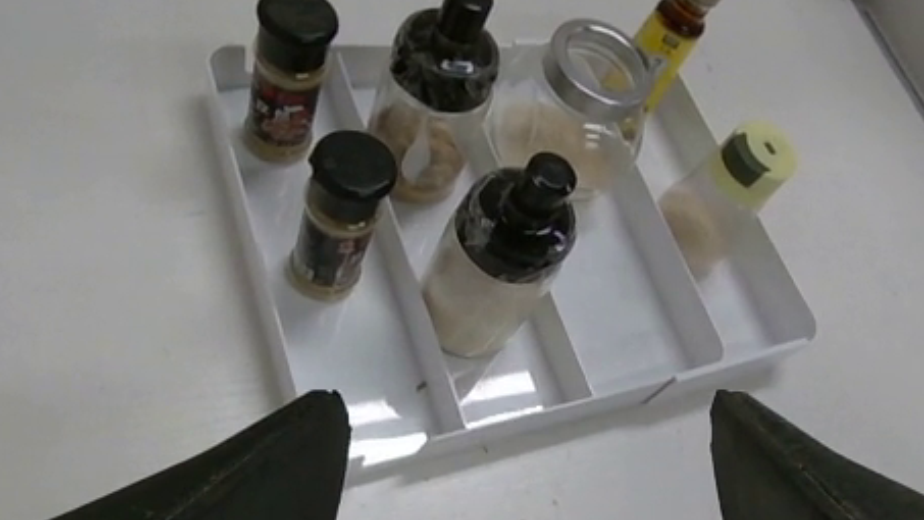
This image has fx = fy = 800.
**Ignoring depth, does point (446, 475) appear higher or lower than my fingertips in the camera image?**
lower

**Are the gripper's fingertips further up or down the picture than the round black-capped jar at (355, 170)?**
down

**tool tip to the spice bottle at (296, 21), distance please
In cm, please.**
33.0 centimetres

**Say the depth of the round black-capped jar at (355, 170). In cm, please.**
37.5 centimetres

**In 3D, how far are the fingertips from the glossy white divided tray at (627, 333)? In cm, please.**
38.1 centimetres

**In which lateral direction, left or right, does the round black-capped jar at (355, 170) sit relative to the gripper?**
left

